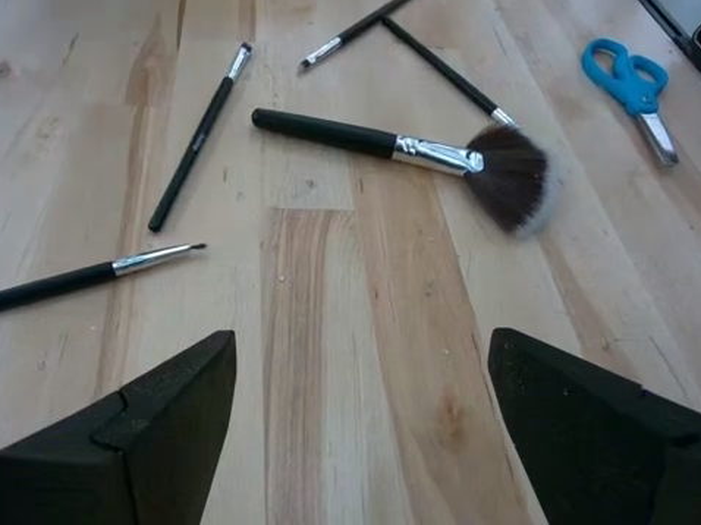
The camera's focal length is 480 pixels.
In the left-right direction, the fluffy black brush near (412, 148) is displaced from the claw by 3.3 cm right.
The image puts the fluffy black brush near (412, 148) at a depth of 22.7 cm.
